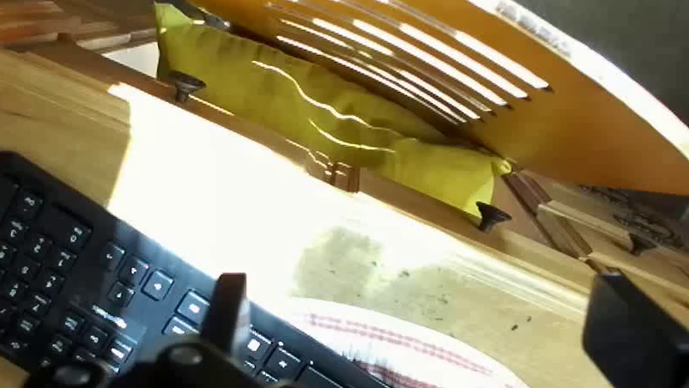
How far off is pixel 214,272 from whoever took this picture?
Its depth is about 42.3 centimetres.
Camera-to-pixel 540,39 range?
It's about 34.2 centimetres away.
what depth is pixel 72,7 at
I'd estimate 61.9 centimetres.
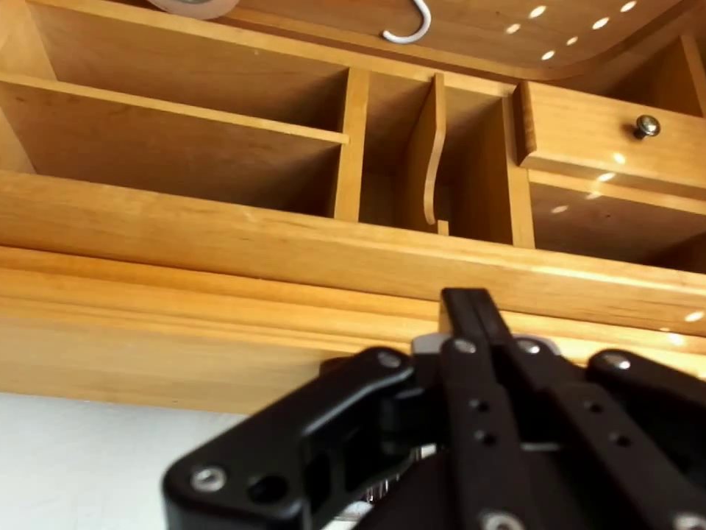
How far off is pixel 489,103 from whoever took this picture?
Its depth is about 48.6 centimetres.
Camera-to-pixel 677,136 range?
It's about 46.7 centimetres away.
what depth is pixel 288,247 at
I'd estimate 31.1 centimetres.
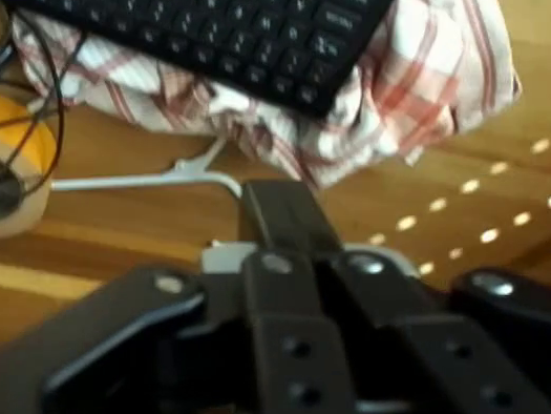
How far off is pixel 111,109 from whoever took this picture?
Its depth is about 55.5 centimetres.
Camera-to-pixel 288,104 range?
It's about 52.8 centimetres away.
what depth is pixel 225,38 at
I'd estimate 49.8 centimetres.
